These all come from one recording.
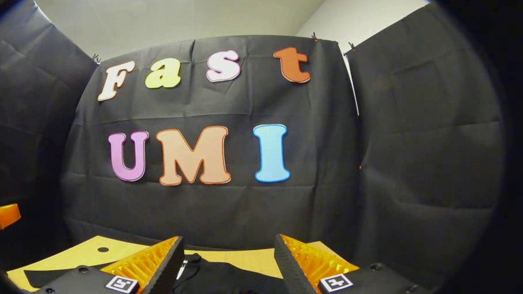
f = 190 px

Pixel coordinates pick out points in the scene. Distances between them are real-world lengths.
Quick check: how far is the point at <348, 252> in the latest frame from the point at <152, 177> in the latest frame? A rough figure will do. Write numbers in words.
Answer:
One hundred seventeen centimetres
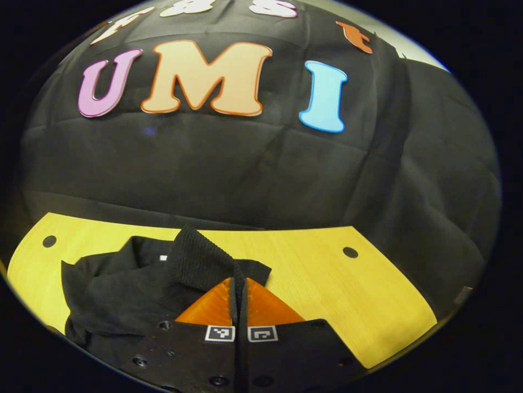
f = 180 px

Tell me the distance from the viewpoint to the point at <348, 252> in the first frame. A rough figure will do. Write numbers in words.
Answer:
Eighty-five centimetres
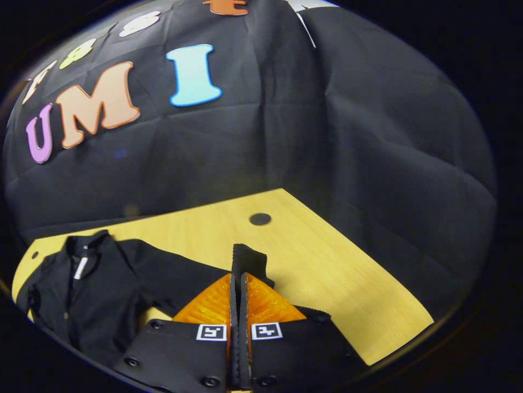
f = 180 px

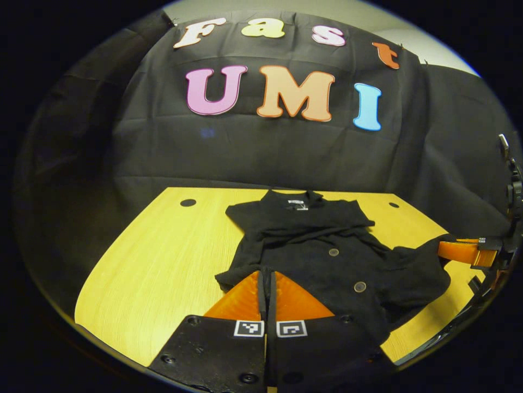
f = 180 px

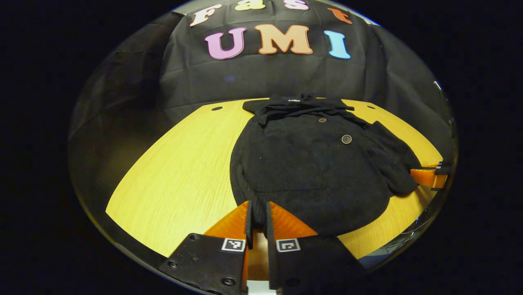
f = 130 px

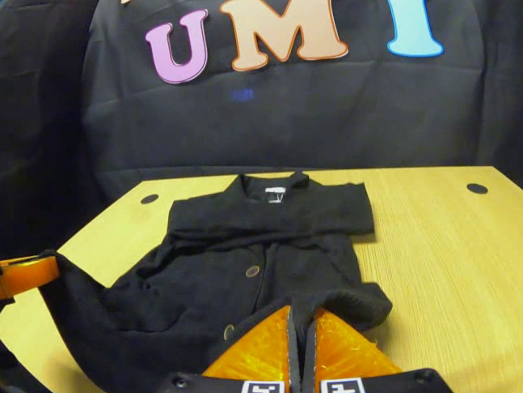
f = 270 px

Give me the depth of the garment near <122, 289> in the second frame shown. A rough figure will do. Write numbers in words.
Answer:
Eighteen centimetres
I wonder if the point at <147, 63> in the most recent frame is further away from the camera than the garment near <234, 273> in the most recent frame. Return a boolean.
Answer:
True
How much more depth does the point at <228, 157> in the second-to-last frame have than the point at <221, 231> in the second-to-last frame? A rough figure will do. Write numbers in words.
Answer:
Fifteen centimetres
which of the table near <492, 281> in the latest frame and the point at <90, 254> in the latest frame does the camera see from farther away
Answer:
The point at <90, 254> in the latest frame
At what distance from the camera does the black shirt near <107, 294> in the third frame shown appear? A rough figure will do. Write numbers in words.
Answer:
Sixteen centimetres
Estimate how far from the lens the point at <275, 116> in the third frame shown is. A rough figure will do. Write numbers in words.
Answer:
Fifty-six centimetres
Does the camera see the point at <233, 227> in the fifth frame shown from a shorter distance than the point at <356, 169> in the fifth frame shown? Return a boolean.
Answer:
True
